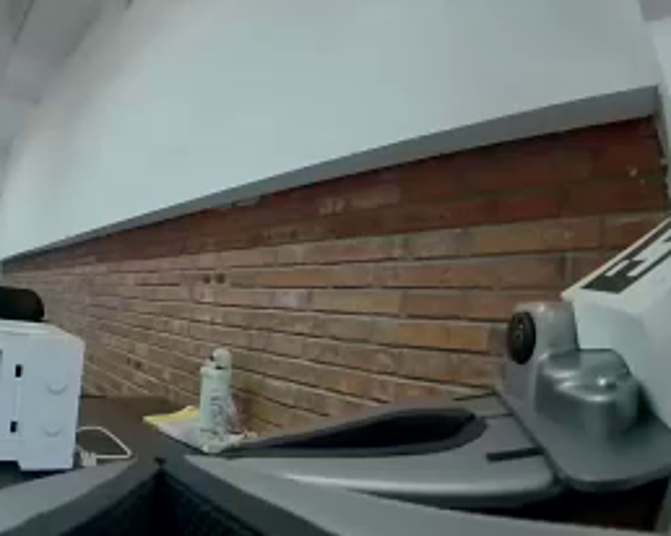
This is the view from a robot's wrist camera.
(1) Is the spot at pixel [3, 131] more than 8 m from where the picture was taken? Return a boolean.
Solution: False
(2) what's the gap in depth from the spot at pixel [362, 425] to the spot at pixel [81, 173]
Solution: ~1.6 m
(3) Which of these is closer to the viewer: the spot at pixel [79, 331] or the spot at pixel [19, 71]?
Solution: The spot at pixel [79, 331]
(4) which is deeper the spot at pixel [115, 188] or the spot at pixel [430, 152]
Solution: The spot at pixel [115, 188]
